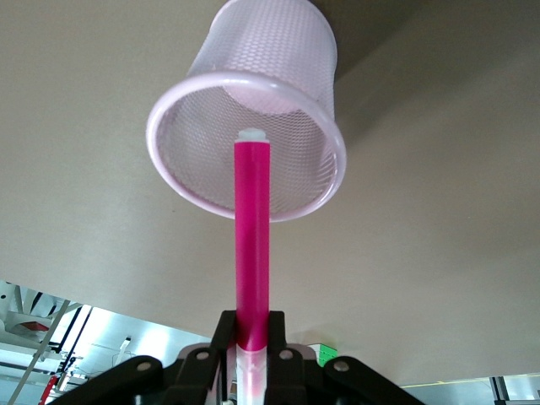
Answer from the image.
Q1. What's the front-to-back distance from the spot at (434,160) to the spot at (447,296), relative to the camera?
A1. Around 186 millimetres.

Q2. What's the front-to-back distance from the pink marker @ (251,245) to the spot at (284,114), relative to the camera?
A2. Around 67 millimetres.

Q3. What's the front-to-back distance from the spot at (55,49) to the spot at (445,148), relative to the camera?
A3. Around 32 millimetres.

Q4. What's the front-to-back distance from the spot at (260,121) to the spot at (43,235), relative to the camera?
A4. Around 222 millimetres.

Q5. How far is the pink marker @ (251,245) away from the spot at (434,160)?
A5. Around 187 millimetres.

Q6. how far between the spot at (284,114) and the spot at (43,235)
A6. Around 393 millimetres.

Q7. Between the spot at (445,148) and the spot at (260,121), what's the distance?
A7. Around 143 millimetres.

